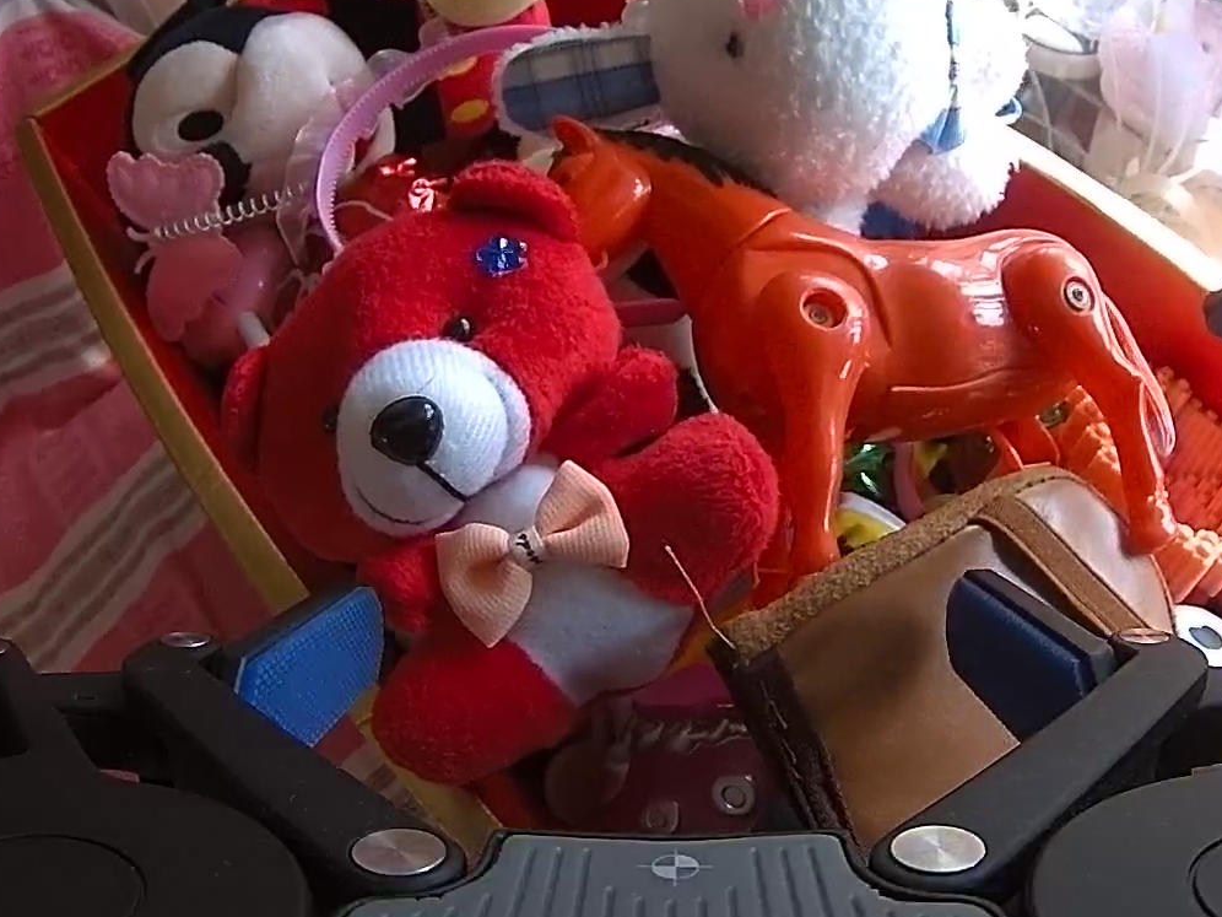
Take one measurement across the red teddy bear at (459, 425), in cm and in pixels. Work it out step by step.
Physical size ≈ 10.1 cm
Opposite edges: (346, 249), (630, 688)
Size in pixels = sqrt((630 - 346)^2 + (688 - 249)^2) = 523 px
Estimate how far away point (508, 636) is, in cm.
15.6
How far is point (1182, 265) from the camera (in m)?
0.257
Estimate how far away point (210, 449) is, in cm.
22.4
